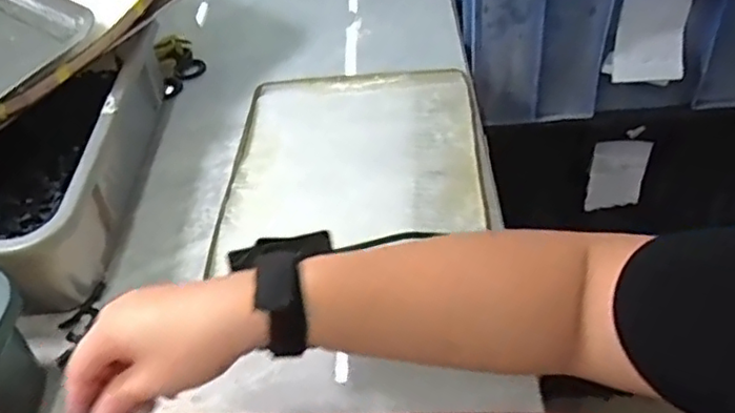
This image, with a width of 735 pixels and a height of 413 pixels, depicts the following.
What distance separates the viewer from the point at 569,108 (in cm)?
76.6

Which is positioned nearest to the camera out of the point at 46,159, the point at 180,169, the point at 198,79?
the point at 46,159

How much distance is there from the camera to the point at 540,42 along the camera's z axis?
0.712 metres

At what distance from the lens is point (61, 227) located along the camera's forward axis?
0.472 m

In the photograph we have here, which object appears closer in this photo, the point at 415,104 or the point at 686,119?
the point at 415,104

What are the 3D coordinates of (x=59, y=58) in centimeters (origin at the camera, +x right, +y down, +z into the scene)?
(-27.5, -13.2, 56.6)

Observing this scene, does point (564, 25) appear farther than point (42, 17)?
Yes

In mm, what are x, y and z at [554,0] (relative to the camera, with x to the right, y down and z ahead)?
(195, -215, 674)

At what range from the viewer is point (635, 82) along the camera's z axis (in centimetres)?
73.5

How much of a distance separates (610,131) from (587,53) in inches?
4.71

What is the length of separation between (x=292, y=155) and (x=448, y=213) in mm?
164

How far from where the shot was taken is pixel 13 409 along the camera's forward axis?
0.440m

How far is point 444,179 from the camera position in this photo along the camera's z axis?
59.8cm

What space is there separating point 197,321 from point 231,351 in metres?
0.025

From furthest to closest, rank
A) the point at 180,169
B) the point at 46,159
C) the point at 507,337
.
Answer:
the point at 180,169 → the point at 46,159 → the point at 507,337

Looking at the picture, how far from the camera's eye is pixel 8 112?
21.92 inches

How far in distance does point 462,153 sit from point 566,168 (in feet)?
0.966

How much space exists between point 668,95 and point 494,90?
202 mm

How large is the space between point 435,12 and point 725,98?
14.10 inches

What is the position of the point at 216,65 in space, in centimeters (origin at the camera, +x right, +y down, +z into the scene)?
(-18.7, -17.4, 78.9)

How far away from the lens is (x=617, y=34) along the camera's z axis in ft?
2.315

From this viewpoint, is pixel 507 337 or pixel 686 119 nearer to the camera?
pixel 507 337

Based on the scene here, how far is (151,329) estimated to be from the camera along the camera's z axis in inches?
13.59
